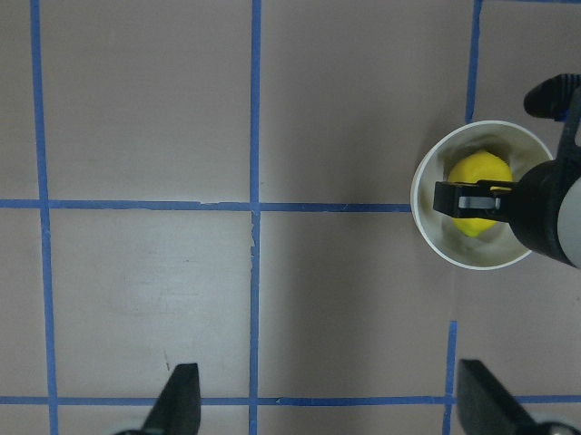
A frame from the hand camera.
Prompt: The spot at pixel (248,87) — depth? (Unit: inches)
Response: 18.2 inches

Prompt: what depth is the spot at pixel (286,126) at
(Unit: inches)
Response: 18.5 inches

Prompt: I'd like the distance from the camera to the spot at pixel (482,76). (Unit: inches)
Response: 18.5 inches

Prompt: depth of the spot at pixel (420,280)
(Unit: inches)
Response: 19.5 inches

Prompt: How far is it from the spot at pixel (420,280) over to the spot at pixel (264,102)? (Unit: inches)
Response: 10.7 inches

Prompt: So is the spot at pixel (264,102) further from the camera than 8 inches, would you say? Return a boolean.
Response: True

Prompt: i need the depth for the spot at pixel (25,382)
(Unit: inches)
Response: 19.5 inches

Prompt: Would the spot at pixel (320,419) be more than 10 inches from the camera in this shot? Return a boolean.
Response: True

